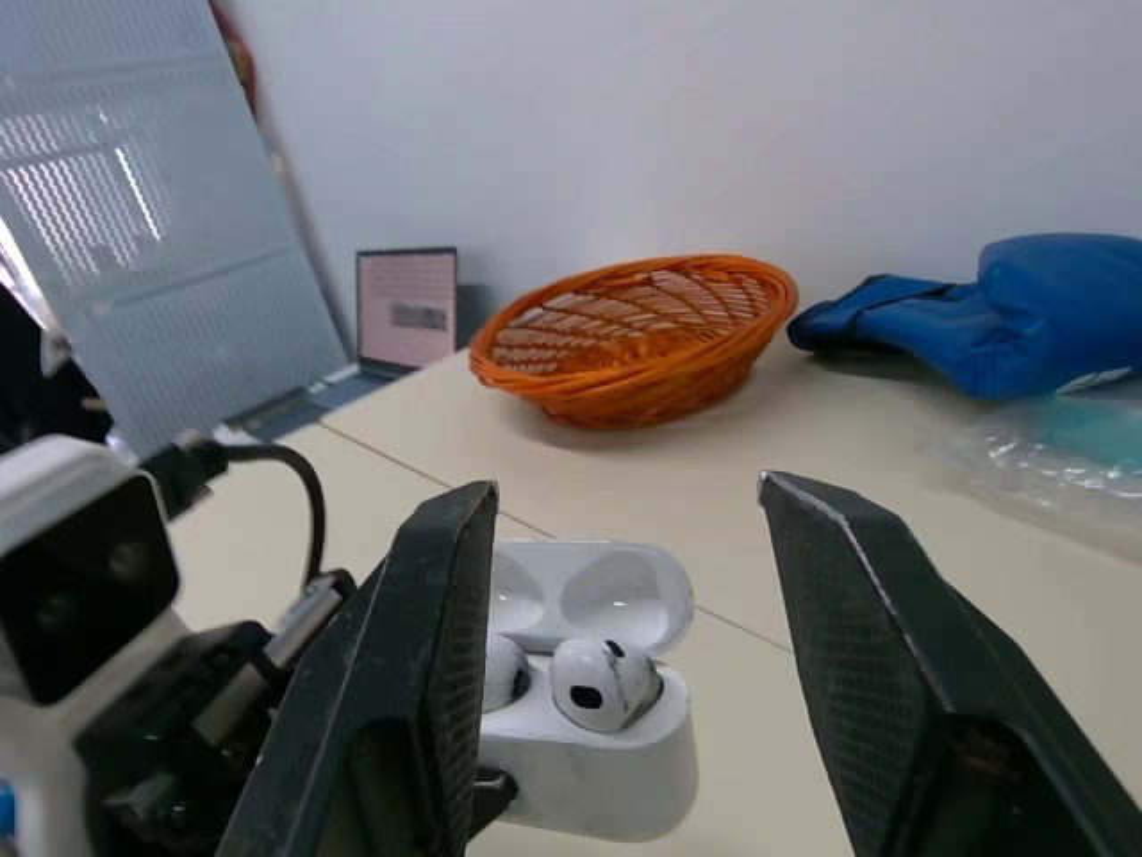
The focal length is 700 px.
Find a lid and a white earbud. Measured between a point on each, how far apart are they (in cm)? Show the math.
Lid: pixel (557, 590), depth ≈ 15.8 cm
White earbud: pixel (505, 661), depth ≈ 15.5 cm
Difference in the image plane ≈ 1.9 cm
Depth difference = 15.8 − 15.5 = 0.3 cm
Distance = √(difference in the image plane² + depth difference²) = √(1.9² + 0.3²) = 1.9 cm
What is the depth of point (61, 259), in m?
1.245
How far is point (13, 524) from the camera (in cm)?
14.5
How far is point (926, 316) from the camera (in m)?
0.498
